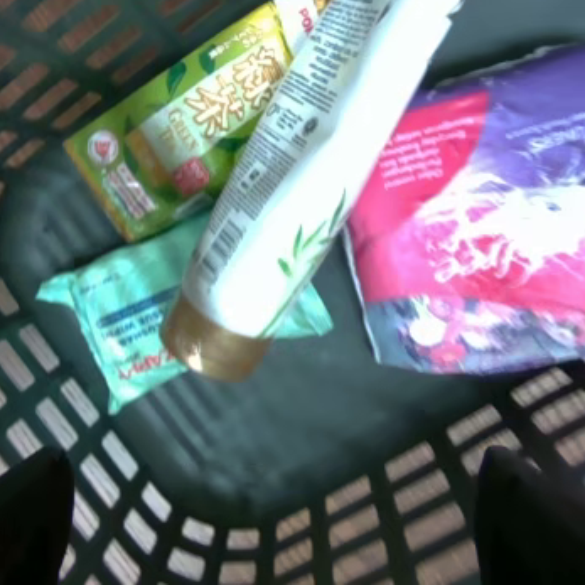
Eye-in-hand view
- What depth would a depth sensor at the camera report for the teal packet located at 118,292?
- Around 10.6 inches.
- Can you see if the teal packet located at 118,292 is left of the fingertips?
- Yep.
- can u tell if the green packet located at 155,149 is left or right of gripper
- Left.
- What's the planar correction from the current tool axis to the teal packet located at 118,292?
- Left by 2.8 inches / down by 2.0 inches.
